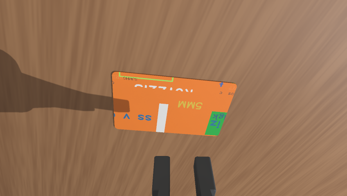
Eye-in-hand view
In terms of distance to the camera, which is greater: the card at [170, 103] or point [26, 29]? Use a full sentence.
When the card at [170, 103] and point [26, 29] are compared by camera distance, the farther is the card at [170, 103].
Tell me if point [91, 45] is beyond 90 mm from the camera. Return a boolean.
true
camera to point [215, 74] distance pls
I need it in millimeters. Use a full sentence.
The camera is separated from point [215, 74] by 144 mm.
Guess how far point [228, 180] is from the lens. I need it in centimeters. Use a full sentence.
From the lens, point [228, 180] is about 22.5 cm away.
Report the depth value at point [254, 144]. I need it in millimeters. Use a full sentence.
Point [254, 144] is at a depth of 190 mm.
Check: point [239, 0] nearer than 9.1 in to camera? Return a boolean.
true
